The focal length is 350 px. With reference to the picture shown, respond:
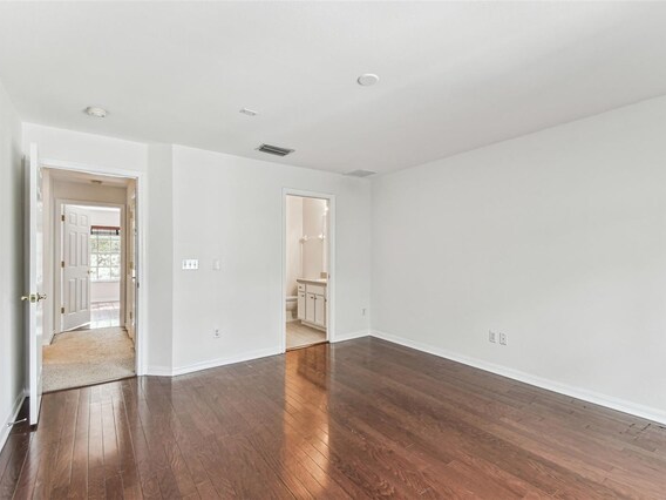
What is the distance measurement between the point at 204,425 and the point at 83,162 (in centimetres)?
283

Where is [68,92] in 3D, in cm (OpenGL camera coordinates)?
(-197, 118, -275)

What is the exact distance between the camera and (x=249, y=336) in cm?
453

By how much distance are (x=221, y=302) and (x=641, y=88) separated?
176 inches

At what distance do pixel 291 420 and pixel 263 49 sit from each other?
2.67m

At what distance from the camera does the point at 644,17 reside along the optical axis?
1.78m

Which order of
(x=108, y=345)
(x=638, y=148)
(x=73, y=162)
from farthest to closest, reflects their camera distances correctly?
(x=108, y=345) → (x=73, y=162) → (x=638, y=148)

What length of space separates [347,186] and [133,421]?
3.94 metres

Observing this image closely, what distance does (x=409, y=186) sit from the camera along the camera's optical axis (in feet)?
16.5

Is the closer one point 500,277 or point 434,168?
point 500,277

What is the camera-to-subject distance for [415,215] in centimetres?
495

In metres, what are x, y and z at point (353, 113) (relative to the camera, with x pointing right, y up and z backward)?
(0.19, 1.19, -3.07)

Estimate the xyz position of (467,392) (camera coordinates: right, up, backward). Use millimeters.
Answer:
(1308, -1380, -3372)

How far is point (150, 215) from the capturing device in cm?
403

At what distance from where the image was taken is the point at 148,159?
4.04m

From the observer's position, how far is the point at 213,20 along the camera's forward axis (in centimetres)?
188

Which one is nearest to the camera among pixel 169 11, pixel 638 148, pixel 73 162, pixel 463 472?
pixel 169 11

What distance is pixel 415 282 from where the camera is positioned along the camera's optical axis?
4.93 m

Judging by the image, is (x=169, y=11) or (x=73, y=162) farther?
(x=73, y=162)

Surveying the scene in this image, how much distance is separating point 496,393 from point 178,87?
378cm

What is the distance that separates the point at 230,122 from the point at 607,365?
4.03 metres

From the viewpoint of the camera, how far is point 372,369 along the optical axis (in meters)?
4.08

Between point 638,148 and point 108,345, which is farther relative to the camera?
point 108,345
